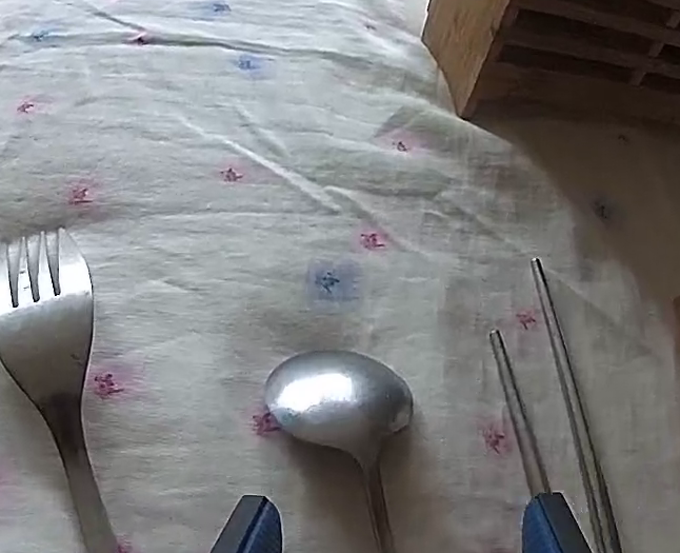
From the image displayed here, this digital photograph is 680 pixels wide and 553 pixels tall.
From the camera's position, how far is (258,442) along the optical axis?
0.145 metres

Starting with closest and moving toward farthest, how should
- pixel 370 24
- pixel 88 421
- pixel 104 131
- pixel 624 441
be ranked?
pixel 88 421
pixel 624 441
pixel 104 131
pixel 370 24

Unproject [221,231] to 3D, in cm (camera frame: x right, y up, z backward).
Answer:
(-3.3, 1.3, -18.0)

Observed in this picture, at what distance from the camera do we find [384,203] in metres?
0.199

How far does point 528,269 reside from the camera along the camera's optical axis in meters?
0.195

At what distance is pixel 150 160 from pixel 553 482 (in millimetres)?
147

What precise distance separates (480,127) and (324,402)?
0.425 ft

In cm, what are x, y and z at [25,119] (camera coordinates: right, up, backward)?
(-10.3, 5.3, -19.2)

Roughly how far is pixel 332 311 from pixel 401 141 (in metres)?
0.076

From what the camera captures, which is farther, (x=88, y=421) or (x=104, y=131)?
(x=104, y=131)

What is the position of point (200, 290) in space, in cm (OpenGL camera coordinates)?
(-3.6, -0.3, -16.7)

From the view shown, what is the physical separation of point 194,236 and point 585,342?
11.7 centimetres

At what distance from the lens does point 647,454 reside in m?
0.164

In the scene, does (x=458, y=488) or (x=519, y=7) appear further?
(x=519, y=7)

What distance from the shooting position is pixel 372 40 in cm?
25.3

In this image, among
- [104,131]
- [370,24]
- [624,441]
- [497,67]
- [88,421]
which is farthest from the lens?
[370,24]

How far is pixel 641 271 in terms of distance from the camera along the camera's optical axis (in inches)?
8.18

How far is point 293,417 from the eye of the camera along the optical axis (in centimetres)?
14.9

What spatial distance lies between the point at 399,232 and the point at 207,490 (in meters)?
0.095

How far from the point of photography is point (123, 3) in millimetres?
241

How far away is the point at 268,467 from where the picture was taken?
0.142m

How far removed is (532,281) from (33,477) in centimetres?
14.9

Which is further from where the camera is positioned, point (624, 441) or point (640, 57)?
point (640, 57)
